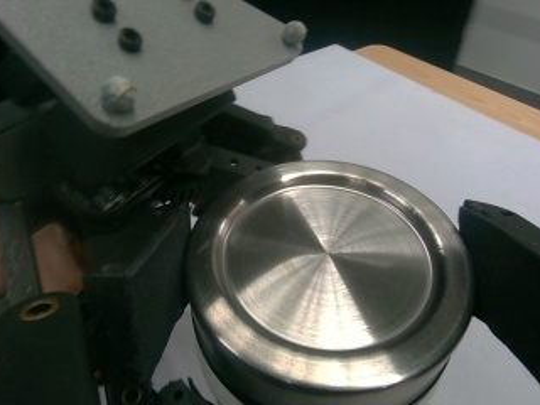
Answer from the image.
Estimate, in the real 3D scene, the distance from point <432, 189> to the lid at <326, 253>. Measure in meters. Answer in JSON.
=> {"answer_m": 0.287}
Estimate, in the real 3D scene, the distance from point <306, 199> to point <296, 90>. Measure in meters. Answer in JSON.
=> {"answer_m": 0.413}
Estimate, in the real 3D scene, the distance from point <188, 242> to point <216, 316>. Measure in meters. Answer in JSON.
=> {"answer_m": 0.020}
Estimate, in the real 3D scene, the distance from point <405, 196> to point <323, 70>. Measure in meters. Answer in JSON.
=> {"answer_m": 0.461}
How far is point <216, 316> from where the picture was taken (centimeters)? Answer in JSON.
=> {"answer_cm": 7.7}
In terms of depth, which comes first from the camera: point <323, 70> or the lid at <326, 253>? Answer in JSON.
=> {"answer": "lid at <326, 253>"}
